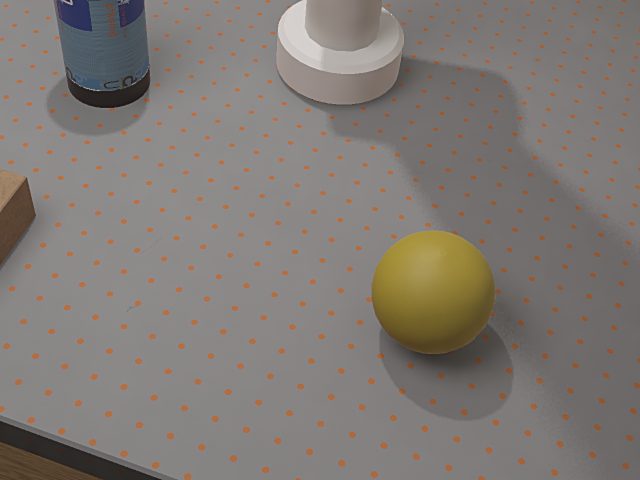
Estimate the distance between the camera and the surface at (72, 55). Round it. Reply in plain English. By my estimate, the surface at (72, 55) is 61 cm from the camera.
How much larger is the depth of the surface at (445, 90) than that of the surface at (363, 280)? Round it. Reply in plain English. The surface at (445, 90) sits deeper in the scene than the surface at (363, 280), by 12 cm.
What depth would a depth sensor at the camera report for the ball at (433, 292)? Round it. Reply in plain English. From the lens, the ball at (433, 292) is about 48 cm away.
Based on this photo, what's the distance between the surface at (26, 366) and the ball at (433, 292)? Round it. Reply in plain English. distance from the surface at (26, 366) to the ball at (433, 292) is roughly 22 cm
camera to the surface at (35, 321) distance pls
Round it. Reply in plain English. By my estimate, the surface at (35, 321) is 52 cm from the camera.
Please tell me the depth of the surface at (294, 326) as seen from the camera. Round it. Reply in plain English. The surface at (294, 326) has a depth from the camera of 53 cm.
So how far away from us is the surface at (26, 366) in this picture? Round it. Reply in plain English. Looking through the camera, the surface at (26, 366) is about 50 cm away.
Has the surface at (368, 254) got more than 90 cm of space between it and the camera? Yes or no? no
